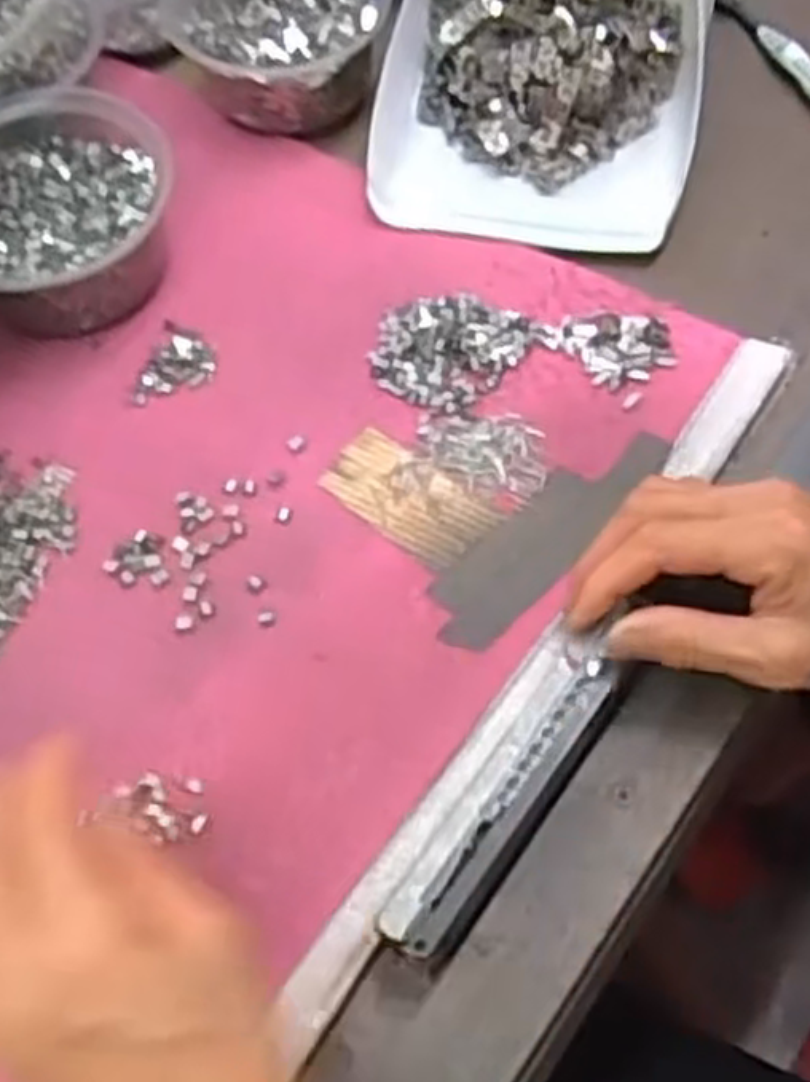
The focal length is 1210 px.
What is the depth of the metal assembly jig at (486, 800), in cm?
42.0
